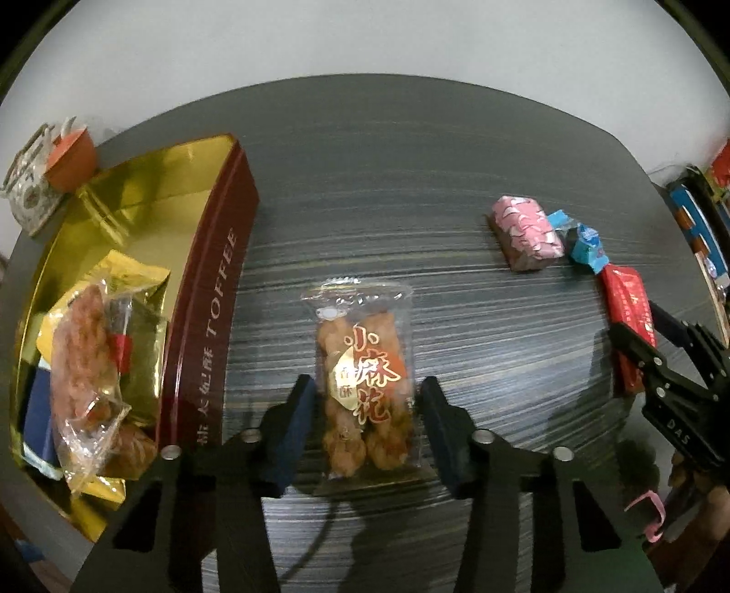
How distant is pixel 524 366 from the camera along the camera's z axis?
5.08 inches

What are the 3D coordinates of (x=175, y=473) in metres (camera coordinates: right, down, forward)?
(-0.052, 0.044, 0.053)

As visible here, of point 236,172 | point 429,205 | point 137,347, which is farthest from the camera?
point 429,205

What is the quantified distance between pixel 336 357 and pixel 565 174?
273mm

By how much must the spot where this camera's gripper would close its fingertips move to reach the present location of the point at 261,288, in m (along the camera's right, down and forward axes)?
(-0.056, -0.045, 0.011)

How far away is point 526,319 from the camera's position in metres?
0.139

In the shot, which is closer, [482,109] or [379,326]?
[379,326]

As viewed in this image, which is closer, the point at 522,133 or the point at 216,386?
the point at 216,386

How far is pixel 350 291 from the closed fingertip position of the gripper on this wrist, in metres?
0.044

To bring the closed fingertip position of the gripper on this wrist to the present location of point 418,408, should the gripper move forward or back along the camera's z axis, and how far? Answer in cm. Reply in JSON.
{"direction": "back", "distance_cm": 2.2}

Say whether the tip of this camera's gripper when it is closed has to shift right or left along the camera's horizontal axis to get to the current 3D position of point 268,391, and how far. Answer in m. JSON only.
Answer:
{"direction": "left", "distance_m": 0.046}

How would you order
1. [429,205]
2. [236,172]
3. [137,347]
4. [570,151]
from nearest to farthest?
[137,347] < [236,172] < [429,205] < [570,151]

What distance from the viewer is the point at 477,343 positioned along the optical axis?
0.438ft

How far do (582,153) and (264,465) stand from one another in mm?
412

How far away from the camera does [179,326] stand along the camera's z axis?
8.2 centimetres

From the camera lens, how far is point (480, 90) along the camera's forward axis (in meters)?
0.267

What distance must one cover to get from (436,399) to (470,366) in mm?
40

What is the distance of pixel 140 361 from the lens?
99 millimetres

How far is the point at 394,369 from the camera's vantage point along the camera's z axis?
0.110m

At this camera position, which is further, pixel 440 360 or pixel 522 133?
pixel 522 133

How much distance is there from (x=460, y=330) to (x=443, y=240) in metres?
0.055

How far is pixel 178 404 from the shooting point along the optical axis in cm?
7.6

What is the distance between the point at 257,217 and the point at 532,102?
417 millimetres

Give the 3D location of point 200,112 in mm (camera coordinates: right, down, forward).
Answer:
(-202, -239, 233)

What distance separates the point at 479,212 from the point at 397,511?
0.589 feet

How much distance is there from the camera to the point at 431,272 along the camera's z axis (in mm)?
149

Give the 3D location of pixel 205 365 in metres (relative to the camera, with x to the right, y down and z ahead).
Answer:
(-0.067, 0.024, 0.100)
